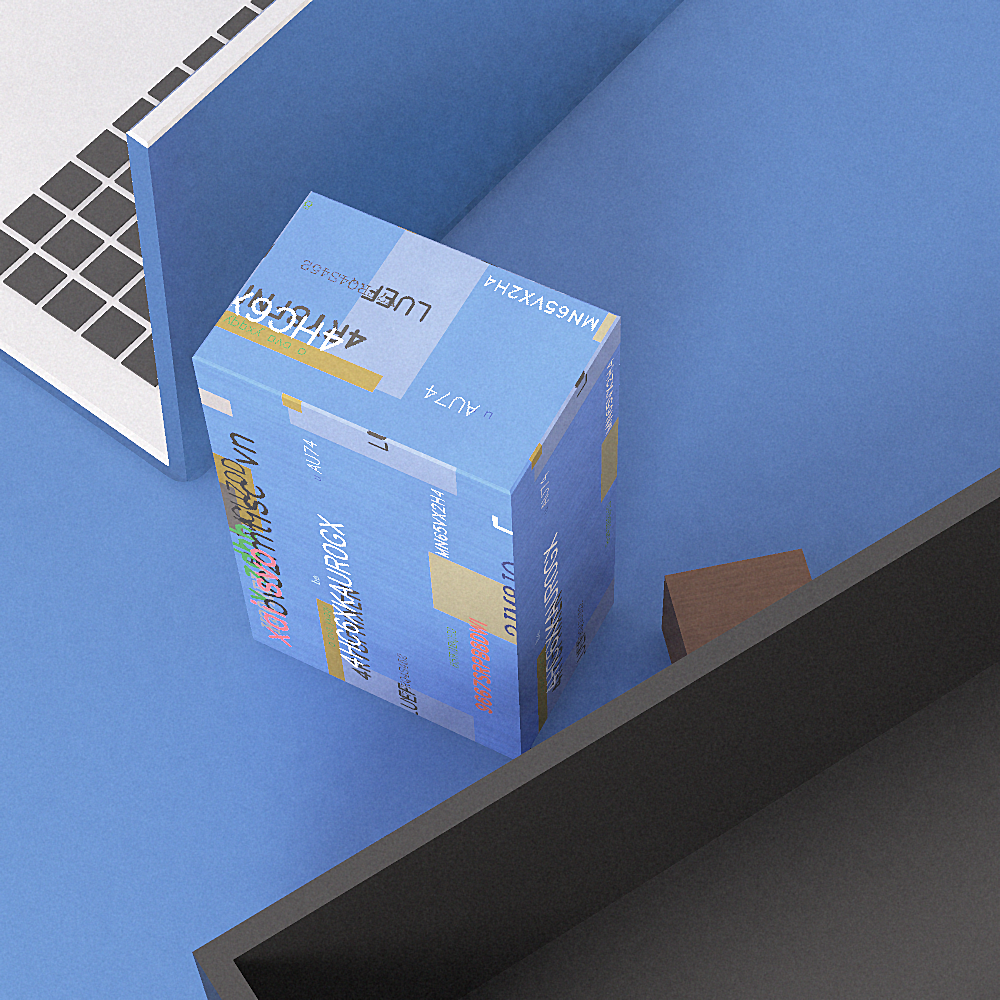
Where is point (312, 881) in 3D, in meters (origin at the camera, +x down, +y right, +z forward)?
(0.098, -0.048, 0.662)

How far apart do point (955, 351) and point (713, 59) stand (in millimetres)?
157

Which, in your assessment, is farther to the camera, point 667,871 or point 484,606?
point 667,871

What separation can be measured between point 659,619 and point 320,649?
4.39 inches

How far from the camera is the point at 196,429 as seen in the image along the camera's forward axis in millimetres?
841

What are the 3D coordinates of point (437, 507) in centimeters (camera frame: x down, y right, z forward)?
(0.2, -1.7, 70.2)

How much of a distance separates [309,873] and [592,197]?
0.919 ft

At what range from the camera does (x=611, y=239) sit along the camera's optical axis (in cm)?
92.1

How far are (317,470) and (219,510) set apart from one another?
152 millimetres

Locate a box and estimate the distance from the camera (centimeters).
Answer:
(417, 469), 69.0 centimeters

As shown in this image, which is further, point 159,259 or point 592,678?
point 592,678

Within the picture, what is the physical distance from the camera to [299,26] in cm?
72.8

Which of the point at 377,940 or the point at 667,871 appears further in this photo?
the point at 667,871

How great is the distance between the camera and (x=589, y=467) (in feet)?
2.431

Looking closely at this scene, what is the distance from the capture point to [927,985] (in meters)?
0.766

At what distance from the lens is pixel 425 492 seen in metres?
0.698

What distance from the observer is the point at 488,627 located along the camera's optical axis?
745mm

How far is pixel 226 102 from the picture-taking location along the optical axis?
0.720 m
